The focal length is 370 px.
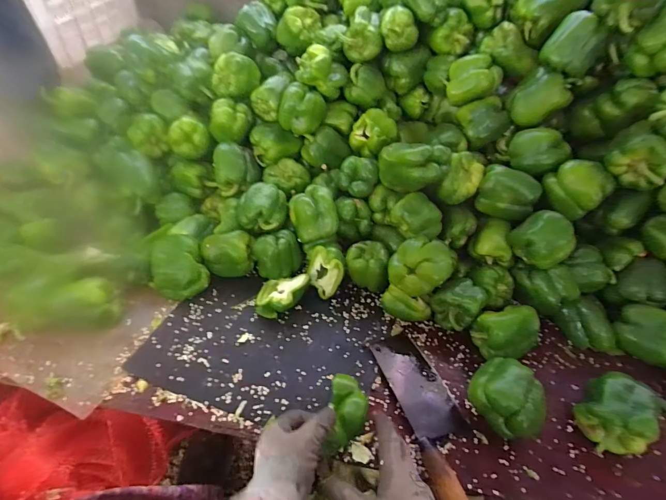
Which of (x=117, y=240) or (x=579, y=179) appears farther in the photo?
(x=117, y=240)

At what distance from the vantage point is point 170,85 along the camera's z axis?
856 millimetres

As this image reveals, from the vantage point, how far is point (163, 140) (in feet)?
2.792

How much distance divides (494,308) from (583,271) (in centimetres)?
19.9

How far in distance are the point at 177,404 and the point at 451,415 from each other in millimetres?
421

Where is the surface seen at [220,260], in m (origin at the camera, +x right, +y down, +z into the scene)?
(-0.210, 0.019, 0.690)

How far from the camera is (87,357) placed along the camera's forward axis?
62.6 cm

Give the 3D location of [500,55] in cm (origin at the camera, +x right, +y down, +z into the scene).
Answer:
(32.2, -37.4, 71.0)

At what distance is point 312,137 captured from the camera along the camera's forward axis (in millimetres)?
803

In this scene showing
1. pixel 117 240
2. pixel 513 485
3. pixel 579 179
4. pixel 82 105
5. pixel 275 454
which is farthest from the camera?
pixel 82 105

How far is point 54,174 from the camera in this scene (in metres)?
0.839

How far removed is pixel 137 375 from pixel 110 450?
0.179 metres

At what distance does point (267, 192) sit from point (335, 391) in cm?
42.1

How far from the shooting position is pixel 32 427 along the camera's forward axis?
621 mm

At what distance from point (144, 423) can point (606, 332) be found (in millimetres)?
865

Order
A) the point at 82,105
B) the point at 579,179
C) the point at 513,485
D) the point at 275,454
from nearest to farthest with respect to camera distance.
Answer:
the point at 275,454 → the point at 513,485 → the point at 579,179 → the point at 82,105

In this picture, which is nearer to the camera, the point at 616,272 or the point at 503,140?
the point at 616,272

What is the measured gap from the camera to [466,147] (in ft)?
2.460

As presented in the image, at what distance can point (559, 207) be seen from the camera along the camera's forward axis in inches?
26.51

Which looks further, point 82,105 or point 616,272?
point 82,105

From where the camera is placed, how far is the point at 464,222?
0.708m

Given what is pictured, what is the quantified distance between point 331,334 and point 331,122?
46.8 centimetres

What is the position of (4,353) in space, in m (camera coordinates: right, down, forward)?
(-0.560, 0.176, 0.629)
